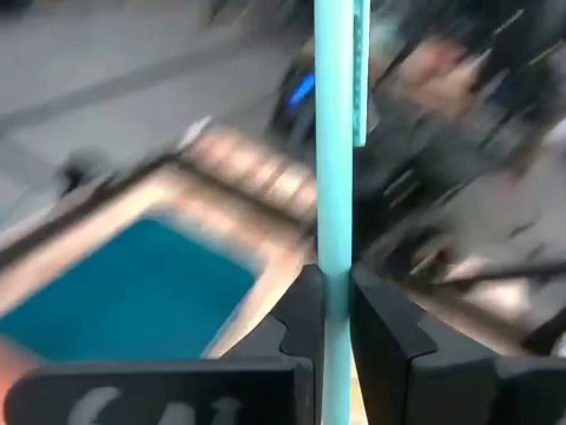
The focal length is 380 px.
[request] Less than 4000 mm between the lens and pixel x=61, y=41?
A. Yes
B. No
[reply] A
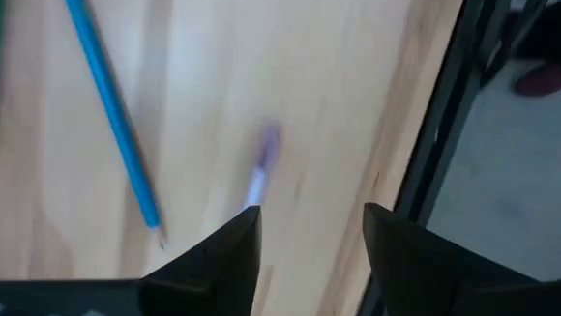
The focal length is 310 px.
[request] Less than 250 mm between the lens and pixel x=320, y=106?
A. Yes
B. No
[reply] A
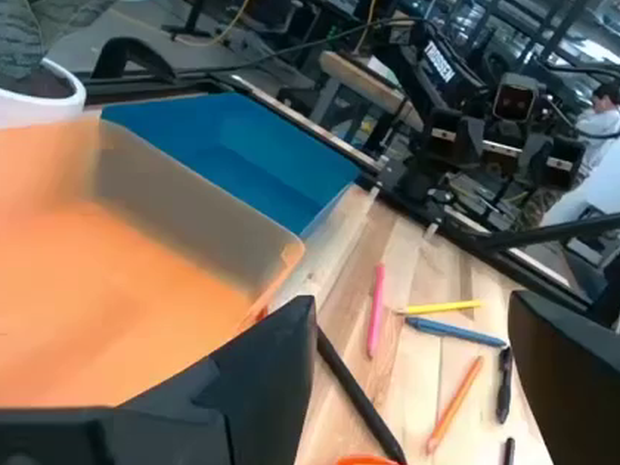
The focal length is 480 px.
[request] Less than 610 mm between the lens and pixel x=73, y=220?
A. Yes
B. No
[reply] A
